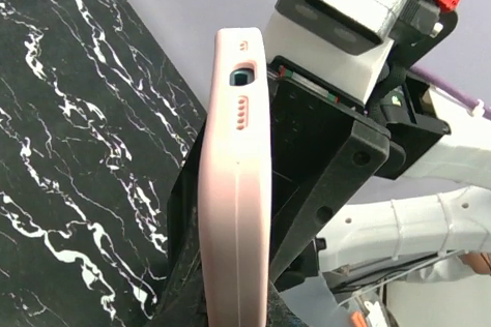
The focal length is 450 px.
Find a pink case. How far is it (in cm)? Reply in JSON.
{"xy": [234, 182], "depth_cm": 8.3}
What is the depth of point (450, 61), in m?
0.61
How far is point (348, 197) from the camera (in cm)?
21.4
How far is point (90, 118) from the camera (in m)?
0.49
